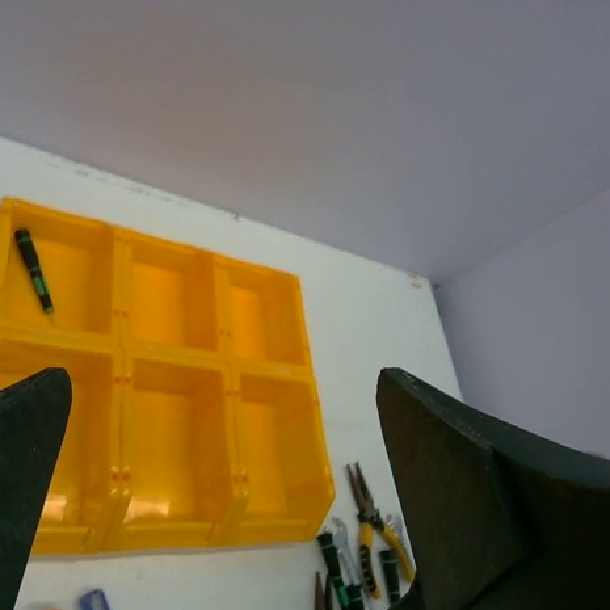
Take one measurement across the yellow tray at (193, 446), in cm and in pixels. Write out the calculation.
Physical span ≈ 33.8 cm
Edge pixels: (143, 234), (160, 547)
Span in pixels = sqrt((160 - 143)^2 + (547 - 234)^2) = 313 px
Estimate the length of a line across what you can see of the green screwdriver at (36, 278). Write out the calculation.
Physical span ≈ 9.6 cm
Edge pixels: (20, 230), (50, 316)
Span in pixels = sqrt((50 - 20)^2 + (316 - 230)^2) = 91 px
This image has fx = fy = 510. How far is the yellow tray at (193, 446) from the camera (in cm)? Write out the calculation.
Distance from the camera = focal length * physical span / span in pixels = 510 * 33.8 / 313 = 55.1 cm
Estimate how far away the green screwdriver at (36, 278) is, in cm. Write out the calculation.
Distance from the camera = focal length * physical span / span in pixels = 510 * 9.6 / 91 = 53.8 cm
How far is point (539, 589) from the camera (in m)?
0.071
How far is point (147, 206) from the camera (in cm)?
67.7
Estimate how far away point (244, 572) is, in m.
0.535
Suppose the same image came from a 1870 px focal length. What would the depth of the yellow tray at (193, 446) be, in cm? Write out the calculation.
Distance from the camera = focal length * physical span / span in pixels = 1870 * 33.8 / 313 = 201.9 cm
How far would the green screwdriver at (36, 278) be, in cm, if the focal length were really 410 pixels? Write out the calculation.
Distance from the camera = focal length * physical span / span in pixels = 410 * 9.6 / 91 = 43.3 cm
